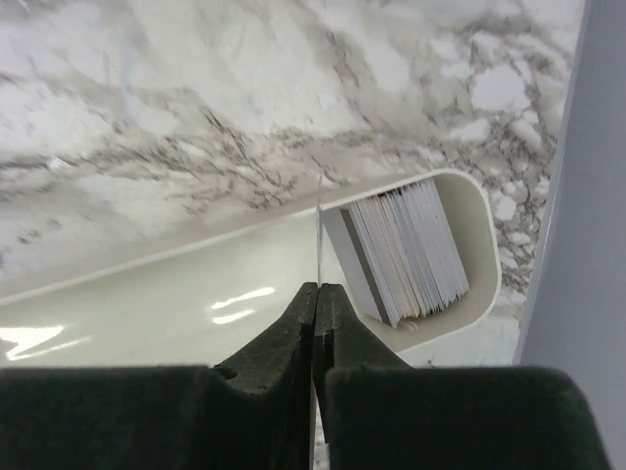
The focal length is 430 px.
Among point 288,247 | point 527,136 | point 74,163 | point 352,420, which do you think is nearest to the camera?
point 352,420

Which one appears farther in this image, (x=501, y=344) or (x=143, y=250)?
(x=501, y=344)

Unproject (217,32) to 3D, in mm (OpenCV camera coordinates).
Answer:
(-62, -132, 281)

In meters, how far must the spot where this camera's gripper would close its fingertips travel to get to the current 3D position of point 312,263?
0.164

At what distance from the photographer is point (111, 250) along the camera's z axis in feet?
0.913

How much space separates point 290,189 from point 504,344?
0.236m

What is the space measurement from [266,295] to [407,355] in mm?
129

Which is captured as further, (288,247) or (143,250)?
(288,247)

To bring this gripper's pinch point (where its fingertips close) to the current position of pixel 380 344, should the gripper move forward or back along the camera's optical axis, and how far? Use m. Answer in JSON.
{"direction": "back", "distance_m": 0.061}

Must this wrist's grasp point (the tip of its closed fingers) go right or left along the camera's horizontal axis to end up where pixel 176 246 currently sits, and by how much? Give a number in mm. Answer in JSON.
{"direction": "left", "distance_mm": 94}

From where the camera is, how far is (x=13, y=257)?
26.5cm

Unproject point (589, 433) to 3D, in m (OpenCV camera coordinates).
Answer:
(0.021, 0.015, 0.030)

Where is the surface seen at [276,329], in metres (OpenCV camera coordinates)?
(-0.008, 0.022, 0.100)

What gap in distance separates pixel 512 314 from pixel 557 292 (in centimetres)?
5.8

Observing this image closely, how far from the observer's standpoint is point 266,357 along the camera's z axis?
0.269 ft

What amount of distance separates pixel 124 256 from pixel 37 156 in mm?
77

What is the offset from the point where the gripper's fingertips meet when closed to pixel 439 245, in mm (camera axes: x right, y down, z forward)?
(80, -13, 124)

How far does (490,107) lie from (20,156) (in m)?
0.333

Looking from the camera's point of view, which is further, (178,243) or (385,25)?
(385,25)

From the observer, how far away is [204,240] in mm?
287

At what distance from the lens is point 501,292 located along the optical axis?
1.182 ft

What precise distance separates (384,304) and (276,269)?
0.274 ft

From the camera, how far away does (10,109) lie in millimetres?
257

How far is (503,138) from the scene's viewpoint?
34.5cm

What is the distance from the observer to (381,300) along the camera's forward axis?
0.271 metres

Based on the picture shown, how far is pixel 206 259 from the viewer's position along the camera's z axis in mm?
294

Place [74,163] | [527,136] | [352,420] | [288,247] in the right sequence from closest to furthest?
[352,420], [74,163], [288,247], [527,136]
